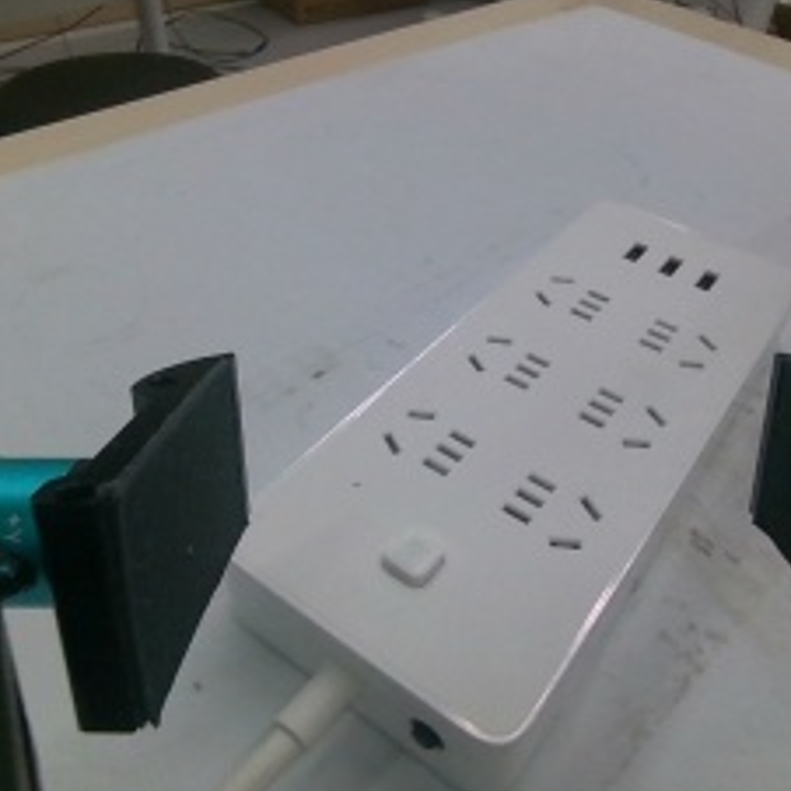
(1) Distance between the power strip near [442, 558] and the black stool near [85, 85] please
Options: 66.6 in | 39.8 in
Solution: 39.8 in
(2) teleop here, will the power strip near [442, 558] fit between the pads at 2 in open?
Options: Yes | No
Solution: No
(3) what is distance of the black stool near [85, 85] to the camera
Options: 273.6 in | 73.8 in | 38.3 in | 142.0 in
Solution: 38.3 in
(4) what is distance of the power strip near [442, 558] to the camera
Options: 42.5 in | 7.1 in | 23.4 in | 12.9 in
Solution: 7.1 in
